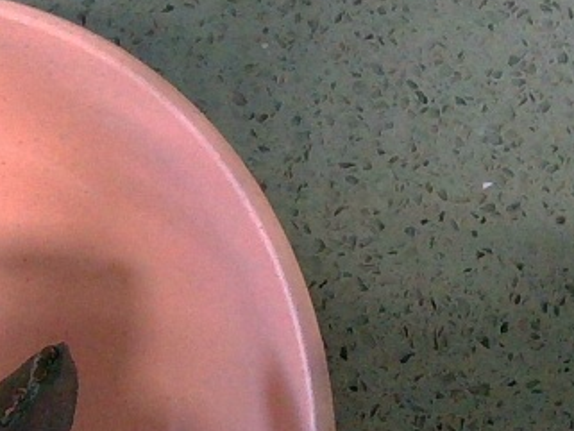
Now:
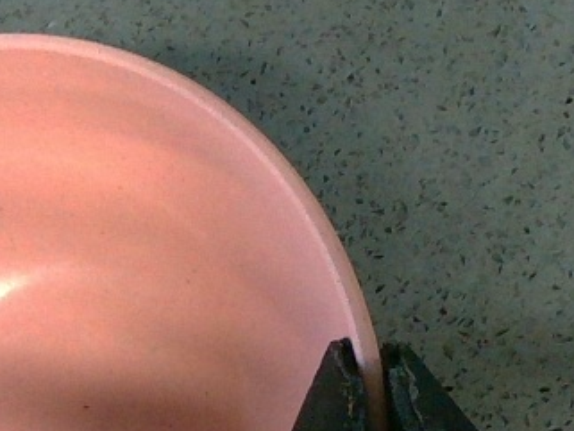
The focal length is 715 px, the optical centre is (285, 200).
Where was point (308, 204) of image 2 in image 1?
moved
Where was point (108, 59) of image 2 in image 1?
moved
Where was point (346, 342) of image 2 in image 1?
on the gripper
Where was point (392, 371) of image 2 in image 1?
on the gripper
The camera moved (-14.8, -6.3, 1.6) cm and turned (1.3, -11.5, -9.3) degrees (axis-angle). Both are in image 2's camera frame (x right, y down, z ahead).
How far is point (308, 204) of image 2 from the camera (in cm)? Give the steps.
Match in image 1: it moved, so can't triangulate
Depth ≈ 9.8 cm
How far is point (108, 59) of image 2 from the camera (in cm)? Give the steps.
Match in image 1: it moved, so can't triangulate
Depth ≈ 11.0 cm
